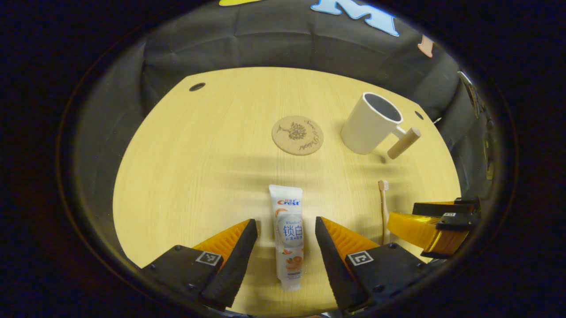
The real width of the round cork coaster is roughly 8.8 centimeters.
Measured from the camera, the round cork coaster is 23.2 centimeters away.
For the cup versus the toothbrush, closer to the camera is the cup.
